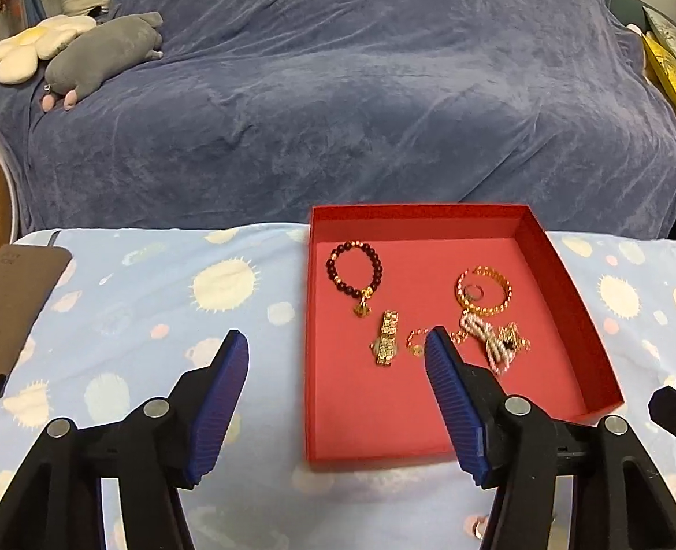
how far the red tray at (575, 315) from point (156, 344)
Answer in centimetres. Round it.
38 cm
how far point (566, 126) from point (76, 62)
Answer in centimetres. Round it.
133 cm
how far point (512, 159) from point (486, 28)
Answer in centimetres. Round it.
53 cm
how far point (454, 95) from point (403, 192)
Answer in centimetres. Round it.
26 cm
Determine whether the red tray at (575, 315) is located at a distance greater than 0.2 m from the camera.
yep
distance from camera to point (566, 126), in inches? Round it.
27 in
